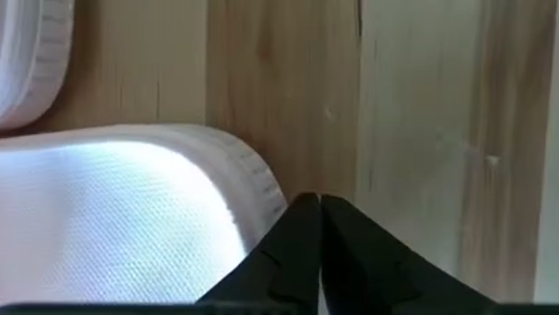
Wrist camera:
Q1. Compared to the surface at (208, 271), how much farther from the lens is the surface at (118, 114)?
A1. The surface at (118, 114) is farther by 24 mm.

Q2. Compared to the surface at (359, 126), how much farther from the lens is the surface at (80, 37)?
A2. The surface at (80, 37) is farther by 24 mm.

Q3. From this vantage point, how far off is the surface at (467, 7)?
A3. Maybe 105 mm.

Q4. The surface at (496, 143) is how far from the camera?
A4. Maybe 107 mm.

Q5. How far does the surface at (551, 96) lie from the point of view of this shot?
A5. The surface at (551, 96) sits about 102 mm away.

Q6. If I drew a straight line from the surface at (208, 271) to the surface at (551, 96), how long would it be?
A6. Approximately 93 mm.

